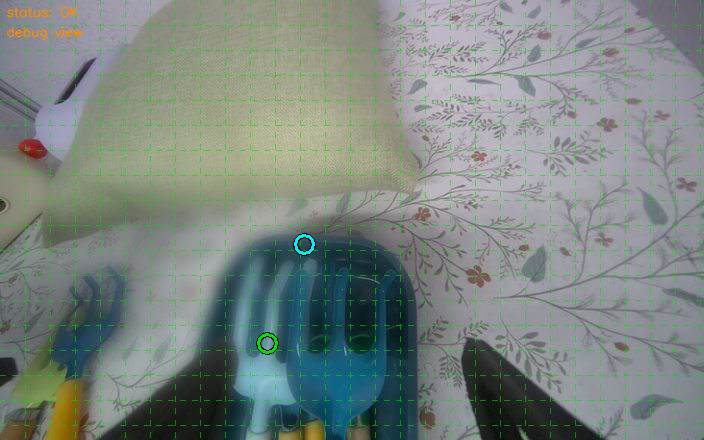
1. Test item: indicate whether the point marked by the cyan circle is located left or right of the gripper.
left
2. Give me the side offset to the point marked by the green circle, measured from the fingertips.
left 65 millimeters
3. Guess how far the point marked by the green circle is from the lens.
approximately 191 millimeters
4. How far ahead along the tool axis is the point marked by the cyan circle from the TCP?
approximately 117 millimeters
